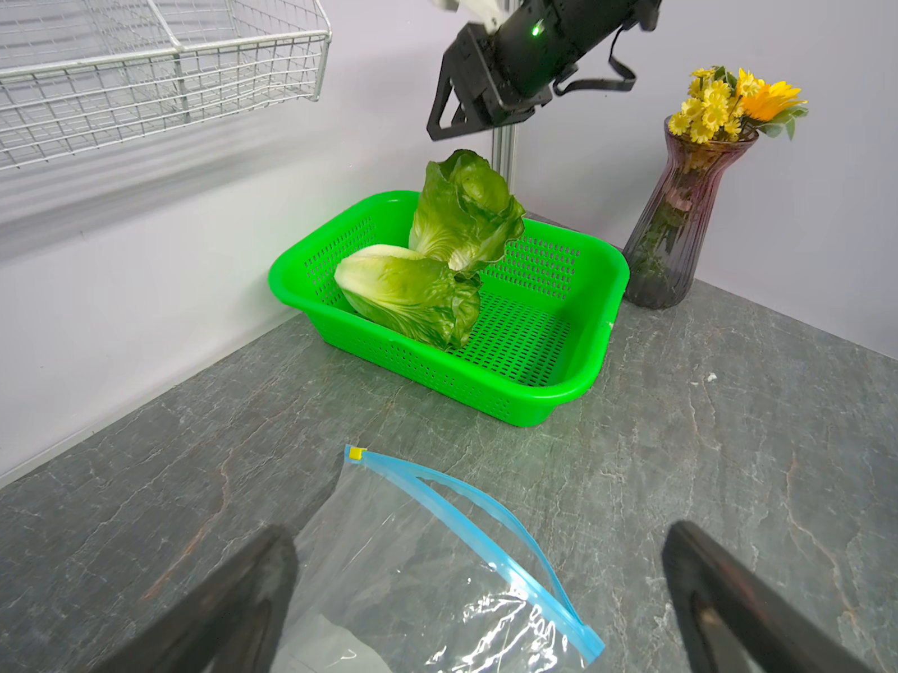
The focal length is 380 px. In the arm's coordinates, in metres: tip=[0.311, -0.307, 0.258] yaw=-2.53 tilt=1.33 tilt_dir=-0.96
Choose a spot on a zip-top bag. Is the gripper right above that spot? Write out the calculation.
Zip-top bag: at (394, 582)
Spot straight below the gripper: below the picture
Offset right in the picture ~ -0.064 m
Offset up in the picture ~ 0.067 m
Picture right, in the arm's axes = (cos(yaw), sin(yaw)) = (cos(-2.53), sin(-2.53)) = (-0.819, -0.574)
Picture up, in the arm's axes = (-sin(yaw), cos(yaw)) = (0.574, -0.819)
Move = offset right * picture right + offset up * picture up = -0.064 * (-0.819, -0.574) + 0.067 * (0.574, -0.819) = (0.091, -0.018) m
New position = tip + move = (0.311, -0.307) + (0.091, -0.018) = (0.402, -0.325) m
Distance to move = sqrt(0.091**2 + (-0.018)**2) = 0.093 m
Lined up (within 0.02 m)? 0.093 >= 0.02, so no
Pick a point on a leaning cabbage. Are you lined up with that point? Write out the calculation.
Leaning cabbage: at (465, 208)
Spot straight below the gripper: below the picture
Offset right in the picture ~ -0.007 m
Offset up in the picture ~ 0.358 m
Picture right, in the arm's axes = (cos(yaw), sin(yaw)) = (cos(-2.53), sin(-2.53)) = (-0.819, -0.574)
Picture up, in the arm's axes = (-sin(yaw), cos(yaw)) = (0.574, -0.819)
Move = offset right * picture right + offset up * picture up = -0.007 * (-0.819, -0.574) + 0.358 * (0.574, -0.819) = (0.211, -0.289) m
New position = tip + move = (0.311, -0.307) + (0.211, -0.289) = (0.522, -0.596) m
Distance to move = sqrt(0.211**2 + (-0.289)**2) = 0.358 m
Lined up (within 0.02 m)? 0.358 >= 0.02, so no
